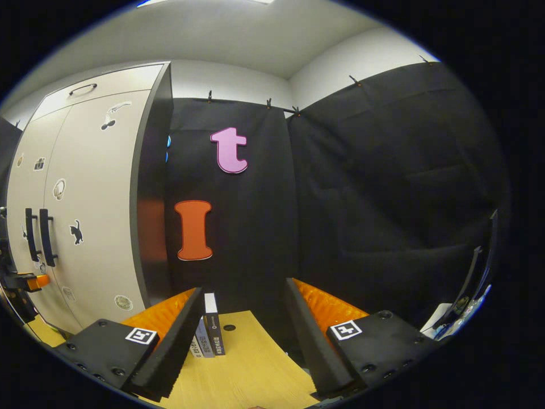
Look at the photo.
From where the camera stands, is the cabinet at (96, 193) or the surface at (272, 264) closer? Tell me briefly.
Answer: The cabinet at (96, 193).
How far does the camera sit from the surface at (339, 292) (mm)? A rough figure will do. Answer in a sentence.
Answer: I'd estimate 788 millimetres.
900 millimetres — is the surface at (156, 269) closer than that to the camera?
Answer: Yes.
